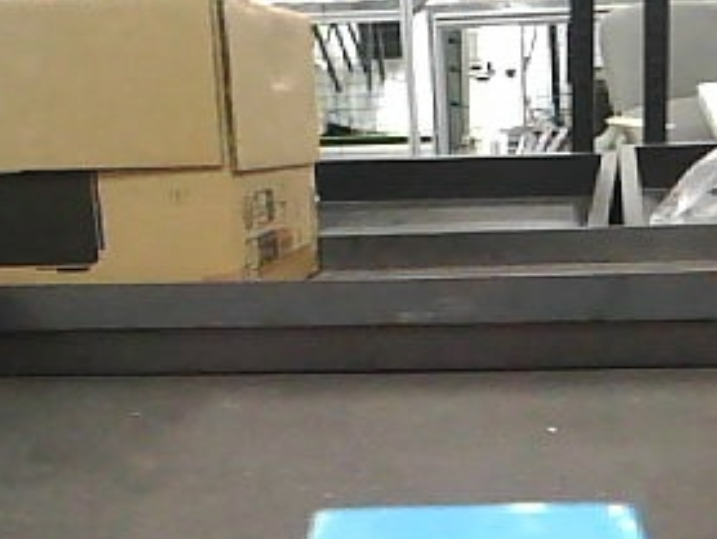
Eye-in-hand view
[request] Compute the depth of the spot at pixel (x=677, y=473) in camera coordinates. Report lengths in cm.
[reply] Approximately 76.1 centimeters.
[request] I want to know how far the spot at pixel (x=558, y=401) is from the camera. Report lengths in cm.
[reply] It's 89.0 centimeters away.
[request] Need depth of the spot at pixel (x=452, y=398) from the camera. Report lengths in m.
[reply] It's about 0.914 meters away.
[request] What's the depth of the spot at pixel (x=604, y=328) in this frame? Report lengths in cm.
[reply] I'd estimate 92.9 centimeters.
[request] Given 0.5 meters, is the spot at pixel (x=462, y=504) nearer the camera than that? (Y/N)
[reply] N.
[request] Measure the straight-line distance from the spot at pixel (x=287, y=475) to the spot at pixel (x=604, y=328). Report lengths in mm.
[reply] Approximately 269 millimeters.
